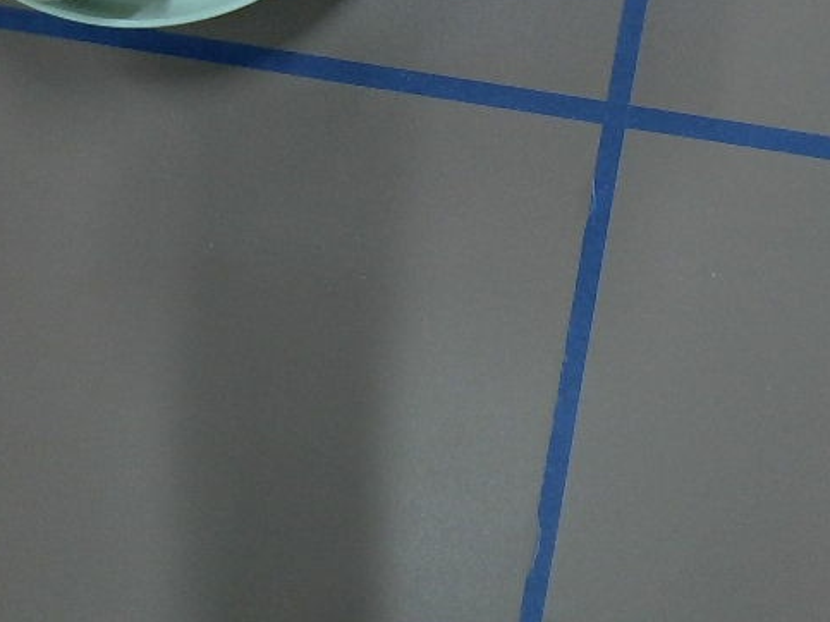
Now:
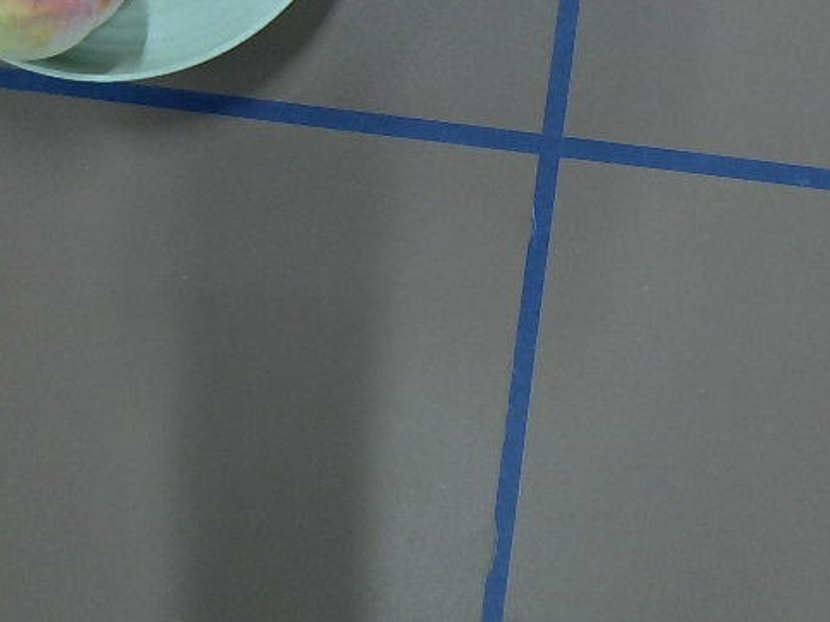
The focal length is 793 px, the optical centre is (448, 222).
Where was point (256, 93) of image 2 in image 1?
[293, 46]
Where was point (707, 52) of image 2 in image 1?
[794, 16]
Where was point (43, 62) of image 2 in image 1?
[60, 4]
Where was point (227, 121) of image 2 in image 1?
[261, 75]
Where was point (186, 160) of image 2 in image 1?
[215, 117]
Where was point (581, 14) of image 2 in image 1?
out of view
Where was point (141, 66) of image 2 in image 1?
[168, 11]
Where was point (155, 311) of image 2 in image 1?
[178, 281]
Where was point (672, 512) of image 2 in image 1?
[729, 516]
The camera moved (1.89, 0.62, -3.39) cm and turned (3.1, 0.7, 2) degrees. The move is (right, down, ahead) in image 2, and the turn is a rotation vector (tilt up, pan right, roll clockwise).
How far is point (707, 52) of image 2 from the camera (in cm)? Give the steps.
Match in image 1: (794, 16)
Lens distortion: small
With the camera's turn undone = (794, 16) rotated by (-3.1, -0.7, -2) degrees = (772, 51)
Disparity in x = 772 - 707 = 65 px
Pixels from centre = 772 - 448 = 324 px
Depth = (focal length · move right - pixels from centre · move ahead) / disparity = (793 · 1.89 - 324 · (-3.39)) / 65 = (1498.77 - (-1098.36)) / 65 = 2597.13 / 65 = 40.0 cm
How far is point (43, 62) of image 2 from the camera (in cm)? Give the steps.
Match in image 1: (60, 4)
Lens distortion: small
With the camera's turn undone = (60, 4) rotated by (-3.1, -0.7, -2) degrees = (46, 62)
Disparity in x = 46 - 43 = 3 px, too small to triangulate
Estimated depth ≈ 36.3 cm
